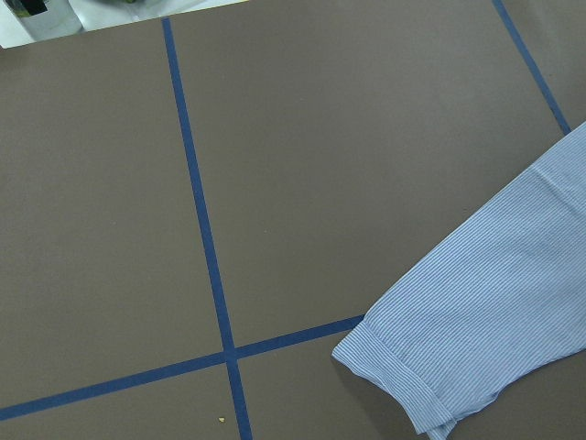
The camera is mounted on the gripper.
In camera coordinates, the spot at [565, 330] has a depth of 38.9 cm.
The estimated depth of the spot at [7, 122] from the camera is 45.7 cm.
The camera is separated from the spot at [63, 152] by 44.5 cm.
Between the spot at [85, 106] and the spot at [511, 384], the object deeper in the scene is the spot at [85, 106].
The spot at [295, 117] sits 46.2 cm from the camera.
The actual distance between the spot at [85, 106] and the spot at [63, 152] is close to 5.8 cm.
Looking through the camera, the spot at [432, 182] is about 43.8 cm away.
